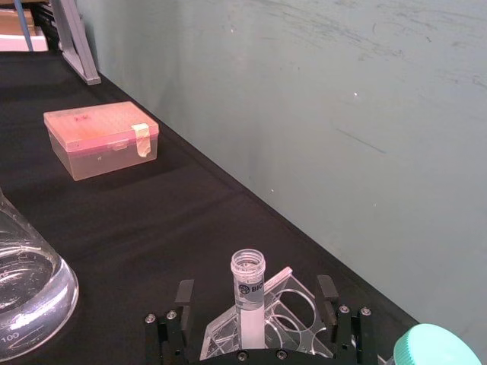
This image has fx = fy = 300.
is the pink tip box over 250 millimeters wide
No
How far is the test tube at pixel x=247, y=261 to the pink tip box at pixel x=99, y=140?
About 269 millimeters.
